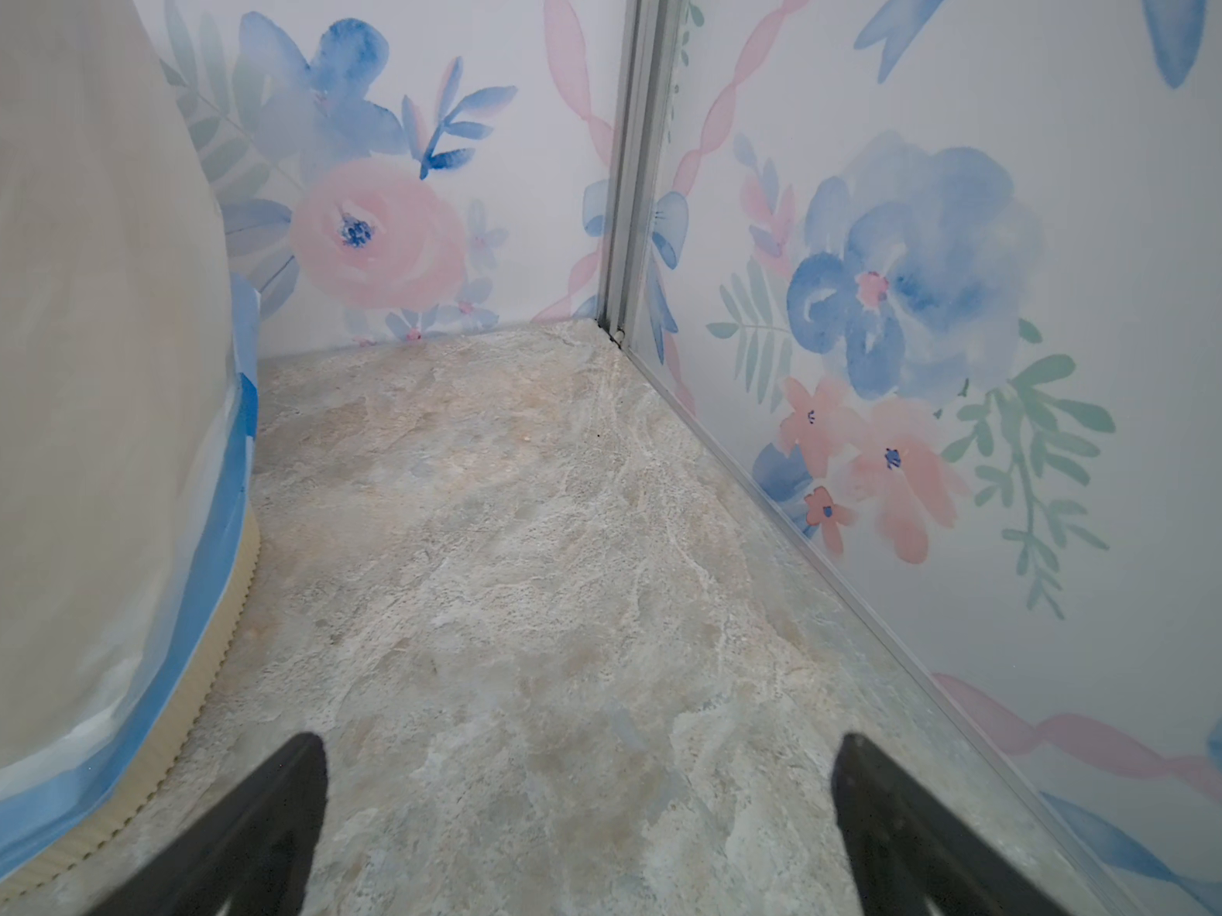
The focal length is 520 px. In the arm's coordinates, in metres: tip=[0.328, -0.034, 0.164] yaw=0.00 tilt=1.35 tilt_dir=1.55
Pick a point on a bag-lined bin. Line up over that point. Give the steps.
Bag-lined bin: at (39, 361)
Where the gripper would land: below the picture
Error right in the picture ≈ -0.134 m
Error up in the picture ≈ 0.067 m
Picture right, in the arm's axes = (cos(yaw), sin(yaw)) = (cos(0.00), sin(0.00)) = (1.000, 0.000)
Picture up, in the arm's axes = (-sin(yaw), cos(yaw)) = (0.000, 1.000)
Move = error right · picture right + error up · picture up = -0.134 · (1.000, 0.000) + 0.067 · (0.000, 1.000) = (-0.134, 0.067) m
Target = tip + move = (0.328, -0.034) + (-0.134, 0.067) = (0.194, 0.033) m
Distance to move = √((-0.134)² + 0.067²) = 0.150 m
Lined up already (within 0.02 m)? 0.150 ≥ 0.02, so no
